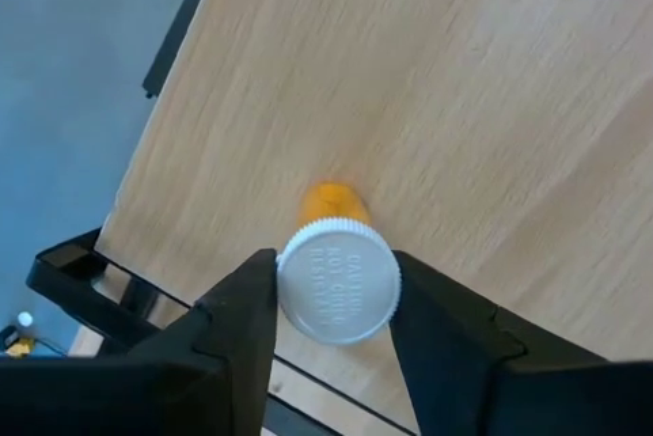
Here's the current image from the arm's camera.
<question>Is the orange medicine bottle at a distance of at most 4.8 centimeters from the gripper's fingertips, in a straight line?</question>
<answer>Yes</answer>
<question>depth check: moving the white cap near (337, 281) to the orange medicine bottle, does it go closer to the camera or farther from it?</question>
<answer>farther</answer>
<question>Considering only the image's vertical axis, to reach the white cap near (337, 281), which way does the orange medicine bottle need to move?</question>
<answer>down</answer>
